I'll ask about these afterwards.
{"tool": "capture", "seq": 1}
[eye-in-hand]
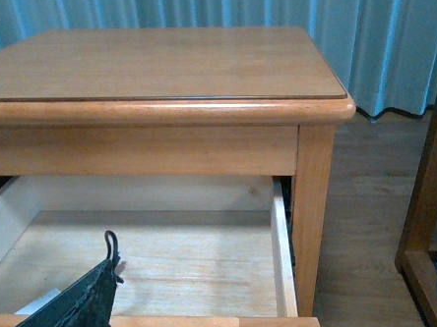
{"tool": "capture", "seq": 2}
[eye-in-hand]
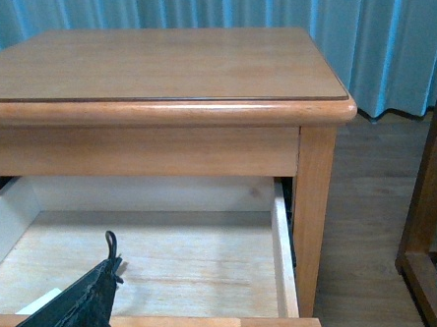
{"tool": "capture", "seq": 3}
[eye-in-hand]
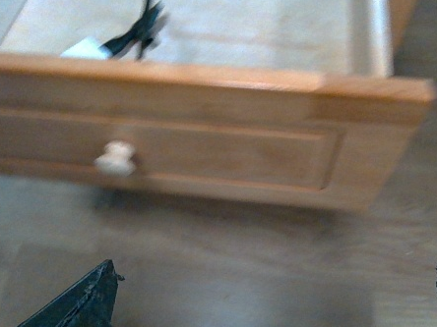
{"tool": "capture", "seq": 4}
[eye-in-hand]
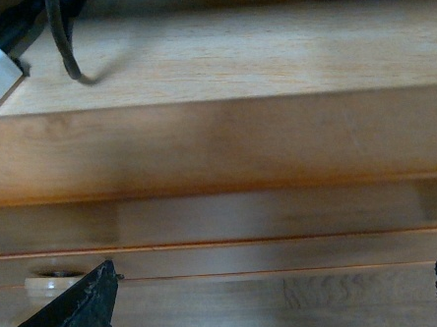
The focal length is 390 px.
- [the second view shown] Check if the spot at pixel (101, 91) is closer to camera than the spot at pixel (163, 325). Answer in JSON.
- {"result": false}
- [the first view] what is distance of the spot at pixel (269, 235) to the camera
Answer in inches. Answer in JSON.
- {"result_in": 19.3}
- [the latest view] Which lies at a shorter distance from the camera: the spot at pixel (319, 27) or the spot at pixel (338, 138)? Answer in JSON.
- {"result": "spot at pixel (338, 138)"}
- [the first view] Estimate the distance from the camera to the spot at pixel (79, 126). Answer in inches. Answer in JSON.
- {"result_in": 16.3}
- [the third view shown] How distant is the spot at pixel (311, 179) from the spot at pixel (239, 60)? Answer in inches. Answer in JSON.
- {"result_in": 5.1}
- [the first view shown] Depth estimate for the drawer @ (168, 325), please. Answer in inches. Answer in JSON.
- {"result_in": 10.1}
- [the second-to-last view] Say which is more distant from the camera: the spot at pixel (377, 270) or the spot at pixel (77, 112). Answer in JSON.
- {"result": "spot at pixel (377, 270)"}
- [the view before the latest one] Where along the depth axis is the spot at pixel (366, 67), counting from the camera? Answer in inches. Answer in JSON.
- {"result_in": 10.3}
